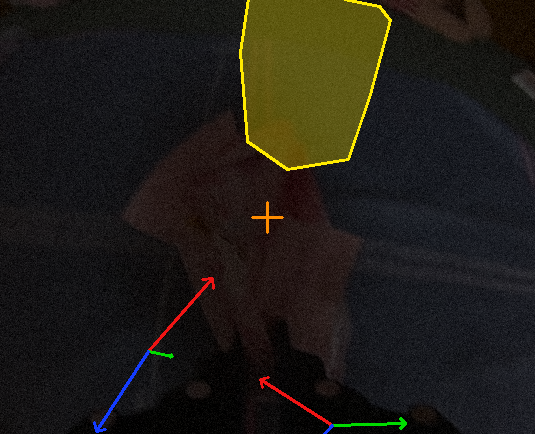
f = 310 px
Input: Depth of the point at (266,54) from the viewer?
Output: It's roughly 30.2 cm from the lens.
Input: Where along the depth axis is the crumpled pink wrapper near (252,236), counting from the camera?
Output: About 11.6 cm from the camera.
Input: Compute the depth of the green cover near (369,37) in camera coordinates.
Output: 41.0 cm, roughly.
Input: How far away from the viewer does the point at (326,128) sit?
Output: That's 23.7 cm.
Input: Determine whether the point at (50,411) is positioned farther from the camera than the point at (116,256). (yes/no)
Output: No
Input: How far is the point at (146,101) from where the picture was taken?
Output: Estimated at 22.8 cm.
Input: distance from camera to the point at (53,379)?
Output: Depth: 10.7 cm.
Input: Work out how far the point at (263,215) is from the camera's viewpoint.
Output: About 12.1 cm from the camera.
